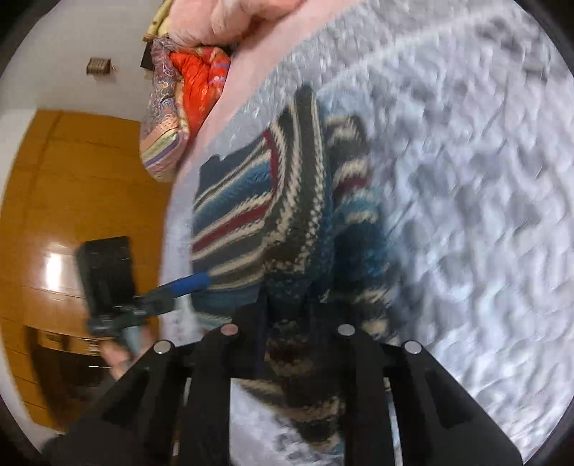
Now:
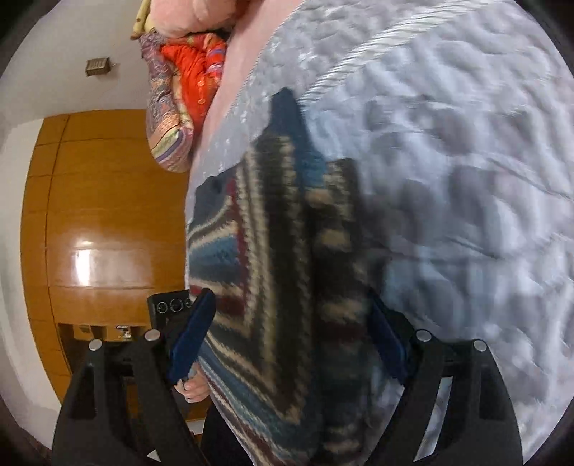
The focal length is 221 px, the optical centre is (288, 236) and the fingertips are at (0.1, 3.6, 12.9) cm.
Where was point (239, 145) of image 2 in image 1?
[248, 135]
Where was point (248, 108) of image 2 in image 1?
[262, 104]
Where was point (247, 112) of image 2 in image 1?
[260, 108]
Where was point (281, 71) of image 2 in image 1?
[300, 73]
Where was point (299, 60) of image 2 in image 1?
[319, 64]
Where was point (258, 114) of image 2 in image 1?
[274, 106]
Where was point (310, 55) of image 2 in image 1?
[329, 60]
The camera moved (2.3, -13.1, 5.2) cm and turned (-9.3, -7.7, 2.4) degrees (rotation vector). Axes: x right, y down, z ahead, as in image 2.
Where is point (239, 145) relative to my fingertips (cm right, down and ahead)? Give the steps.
Same point in image 1: (248, 135)
Lens distortion: too large to triangulate
Estimated depth ~ 28.5 cm
Right of the camera ~ -6.9 cm
Down from the camera ~ -12.7 cm
Offset = (right, down, depth) - fingertips = (-6.9, -12.7, 28.5) - (0.1, 3.6, 12.9) = (-7.0, -16.3, 15.6) cm
Between the fingers? no
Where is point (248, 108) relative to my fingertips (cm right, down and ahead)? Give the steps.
Same point in image 1: (262, 104)
Lens distortion: too large to triangulate
Estimated depth ~ 26.2 cm
Right of the camera ~ -5.4 cm
Down from the camera ~ -17.6 cm
Offset = (right, down, depth) - fingertips = (-5.4, -17.6, 26.2) - (0.1, 3.6, 12.9) = (-5.5, -21.2, 13.3) cm
Between the fingers? no
